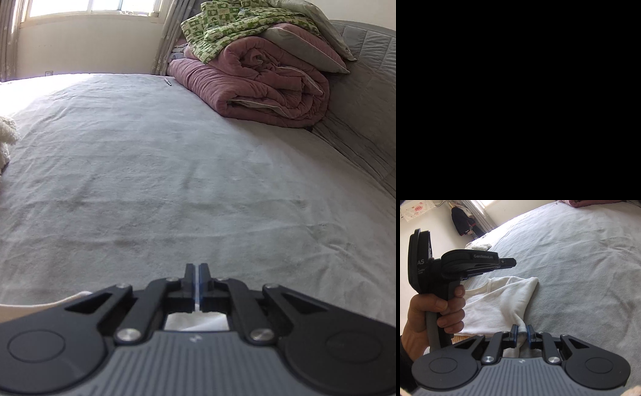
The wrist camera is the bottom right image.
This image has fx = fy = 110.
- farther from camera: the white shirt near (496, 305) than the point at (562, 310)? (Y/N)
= Y
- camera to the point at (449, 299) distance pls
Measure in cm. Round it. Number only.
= 14
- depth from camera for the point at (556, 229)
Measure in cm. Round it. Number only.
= 33
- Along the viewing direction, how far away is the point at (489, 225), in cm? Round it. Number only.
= 200
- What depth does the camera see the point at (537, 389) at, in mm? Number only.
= 36
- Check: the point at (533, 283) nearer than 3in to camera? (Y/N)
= N
